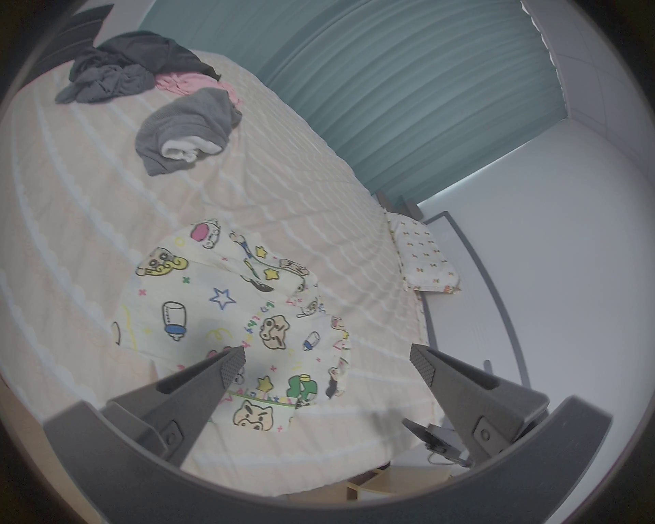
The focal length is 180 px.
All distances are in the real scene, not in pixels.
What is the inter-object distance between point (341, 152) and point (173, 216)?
1488mm

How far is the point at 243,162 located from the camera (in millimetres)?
339

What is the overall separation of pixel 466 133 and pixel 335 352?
6.146ft

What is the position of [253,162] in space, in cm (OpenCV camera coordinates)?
(-17.8, -24.5, 38.0)

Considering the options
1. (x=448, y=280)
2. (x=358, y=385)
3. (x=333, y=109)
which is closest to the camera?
(x=358, y=385)

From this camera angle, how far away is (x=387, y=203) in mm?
1641

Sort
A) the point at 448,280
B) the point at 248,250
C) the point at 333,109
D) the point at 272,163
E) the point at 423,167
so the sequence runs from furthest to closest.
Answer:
the point at 423,167, the point at 333,109, the point at 448,280, the point at 272,163, the point at 248,250

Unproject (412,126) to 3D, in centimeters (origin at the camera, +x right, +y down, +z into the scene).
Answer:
(69.4, -108.4, 111.0)

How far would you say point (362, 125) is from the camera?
1.158m

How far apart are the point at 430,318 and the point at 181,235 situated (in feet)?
3.940

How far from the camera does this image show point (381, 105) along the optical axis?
102.6 centimetres

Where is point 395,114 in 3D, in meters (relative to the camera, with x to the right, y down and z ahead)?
(0.532, -1.137, 1.062)

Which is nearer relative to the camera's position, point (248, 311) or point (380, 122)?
point (248, 311)

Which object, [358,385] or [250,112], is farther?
[250,112]

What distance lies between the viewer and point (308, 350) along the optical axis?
0.247 metres

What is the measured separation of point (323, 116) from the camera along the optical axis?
112.7 centimetres

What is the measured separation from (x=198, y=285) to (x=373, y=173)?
1.663m

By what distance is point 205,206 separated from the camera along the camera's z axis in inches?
9.47

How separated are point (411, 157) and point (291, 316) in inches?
65.64

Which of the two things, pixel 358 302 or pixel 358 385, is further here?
pixel 358 302

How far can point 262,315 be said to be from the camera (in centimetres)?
21.0

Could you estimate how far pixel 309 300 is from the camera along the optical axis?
294mm

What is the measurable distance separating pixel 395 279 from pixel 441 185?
1367 millimetres
